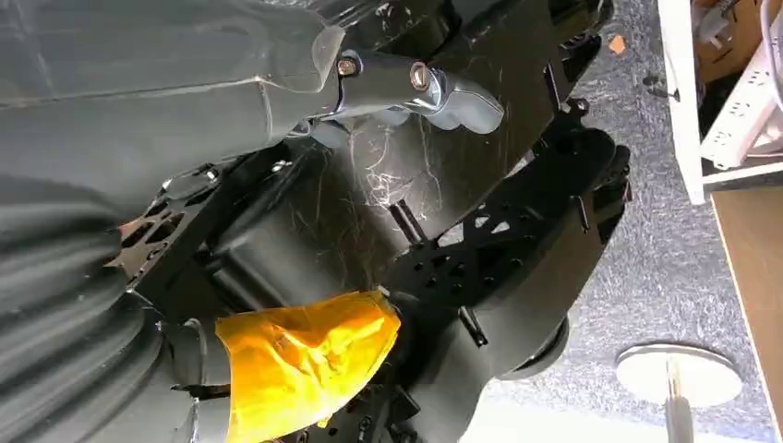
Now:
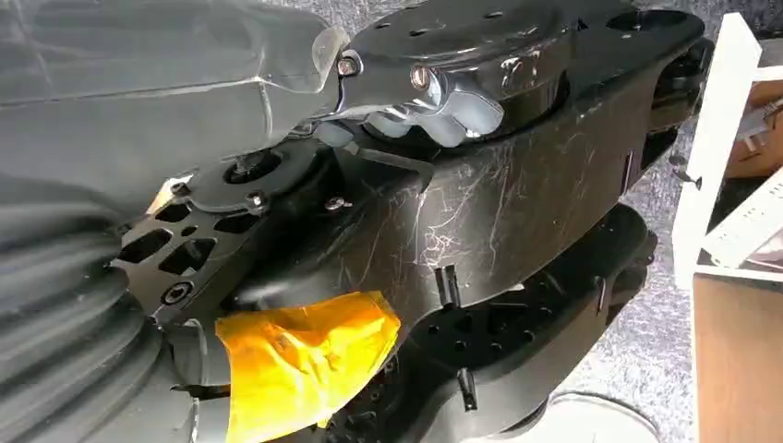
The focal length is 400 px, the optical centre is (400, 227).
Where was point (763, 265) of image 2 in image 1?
[766, 157]
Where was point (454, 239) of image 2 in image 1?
[393, 174]
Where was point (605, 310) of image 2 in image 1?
[594, 227]
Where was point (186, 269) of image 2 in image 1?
[163, 238]
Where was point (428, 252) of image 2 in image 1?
[376, 192]
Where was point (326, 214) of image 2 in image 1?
[272, 175]
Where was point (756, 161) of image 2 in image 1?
[731, 58]
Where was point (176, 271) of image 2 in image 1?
[156, 241]
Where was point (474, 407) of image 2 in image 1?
[485, 342]
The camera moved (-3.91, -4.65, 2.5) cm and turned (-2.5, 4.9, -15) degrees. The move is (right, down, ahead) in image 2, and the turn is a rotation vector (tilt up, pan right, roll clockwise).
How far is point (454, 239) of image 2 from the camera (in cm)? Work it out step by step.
Same point in image 1: (393, 174)
Lens distortion: small
Corrected for the turn = (393, 174) rotated by (2.5, -4.9, 15) degrees = (375, 152)
Disparity in y = 152 − 239 = -87 px
Pixels from centre = 152 − 227 = -75 px
Depth = (focal length × move down − pixels from centre × move ahead) / disparity = (400 × (-4.65) − (-75) × 2.5) / (-87) = (-1860 − (-187.5)) / (-87) = -1672.5 / (-87) = 19.2 cm
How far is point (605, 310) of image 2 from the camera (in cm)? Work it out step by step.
Same point in image 1: (594, 227)
Lens distortion: small
Corrected for the turn = (594, 227) rotated by (2.5, -4.9, 15) degrees = (549, 254)
Disparity in x = 549 − 605 = -56 px
Pixels from centre = 549 − 400 = 149 px
Depth = (focal length × move right − pixels from centre × move ahead) / disparity = (400 × (-3.91) − 149 × 2.5) / (-56) = (-1564 − 372.5) / (-56) = -1936.5 / (-56) = 34.6 cm
